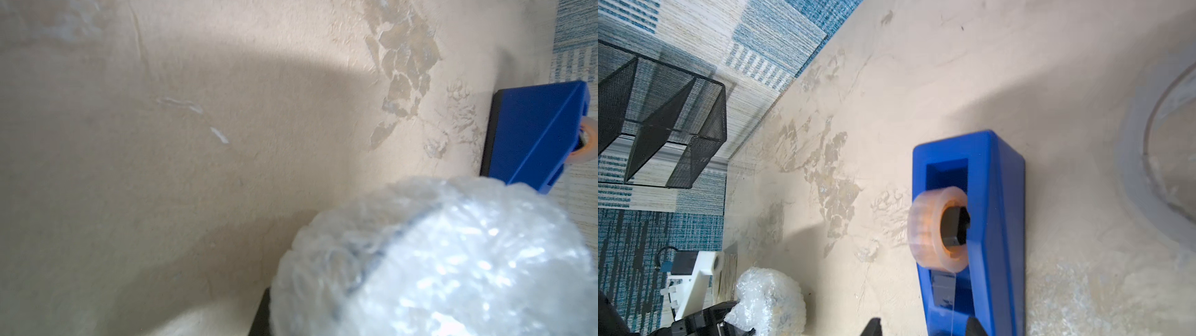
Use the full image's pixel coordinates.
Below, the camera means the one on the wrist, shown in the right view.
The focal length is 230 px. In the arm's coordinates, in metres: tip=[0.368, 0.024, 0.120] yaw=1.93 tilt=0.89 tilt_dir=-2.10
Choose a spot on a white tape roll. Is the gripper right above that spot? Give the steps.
White tape roll: pixel (1130, 158)
Where the gripper would land: (976, 310)
Offset right in the picture ≈ 0.080 m
Offset up in the picture ≈ 0.084 m
Picture right, in the arm's axes = (cos(yaw), sin(yaw)) = (cos(1.93), sin(1.93)) = (-0.352, 0.936)
Picture up, in the arm's axes = (-sin(yaw), cos(yaw)) = (-0.936, -0.352)
Move = offset right * picture right + offset up * picture up = 0.080 * (-0.352, 0.936) + 0.084 * (-0.936, -0.352) = (-0.107, 0.045) m
Target = tip + move = (0.368, 0.024) + (-0.107, 0.045) = (0.261, 0.069) m
Distance to move = sqrt((-0.107)^2 + 0.045^2) = 0.116 m
Lined up (within 0.02 m)? 0.116 >= 0.02, so no
